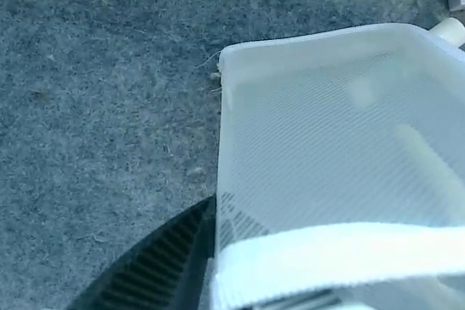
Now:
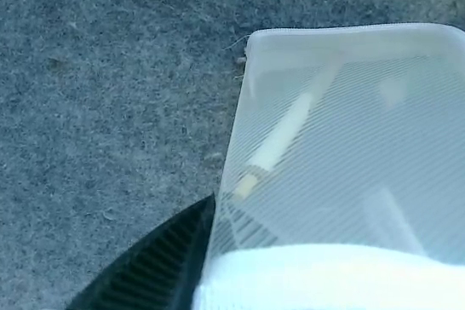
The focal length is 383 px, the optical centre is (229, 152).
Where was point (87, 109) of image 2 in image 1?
[70, 136]
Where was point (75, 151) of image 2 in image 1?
[62, 178]
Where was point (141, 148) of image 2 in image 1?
[126, 169]
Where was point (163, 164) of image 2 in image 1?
[148, 183]
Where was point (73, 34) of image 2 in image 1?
[52, 66]
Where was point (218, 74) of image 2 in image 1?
[193, 91]
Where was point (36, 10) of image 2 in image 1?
[15, 46]
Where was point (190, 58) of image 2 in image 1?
[165, 78]
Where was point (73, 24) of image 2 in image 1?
[51, 56]
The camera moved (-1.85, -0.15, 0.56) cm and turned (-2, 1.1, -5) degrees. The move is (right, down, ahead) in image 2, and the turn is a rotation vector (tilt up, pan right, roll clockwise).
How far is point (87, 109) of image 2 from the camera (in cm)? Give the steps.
Match in image 1: (70, 136)
Lens distortion: small
Corrected for the turn = (70, 136) rotated by (2, -1.1, 5) degrees = (63, 108)
Parallax in x = 63 - 87 = -24 px
Pixels from centre = 63 - 229 = -166 px
Depth = (focal length * move right - pixels from centre * move ahead) / parallax = (383 * (-1.85) - (-166) * 0.56) / (-24) = (-708.55 - (-92.96)) / (-24) = -615.59 / (-24) = 25.6 cm
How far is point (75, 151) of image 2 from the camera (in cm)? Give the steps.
Match in image 1: (62, 178)
Lens distortion: small
Corrected for the turn = (62, 178) rotated by (2, -1.1, 5) degrees = (52, 150)
Parallax in x = 52 - 75 = -23 px
Pixels from centre = 52 - 229 = -177 px
Depth = (focal length * move right - pixels from centre * move ahead) / parallax = (383 * (-1.85) - (-177) * 0.56) / (-23) = (-708.55 - (-99.12)) / (-23) = -609.43 / (-23) = 26.5 cm
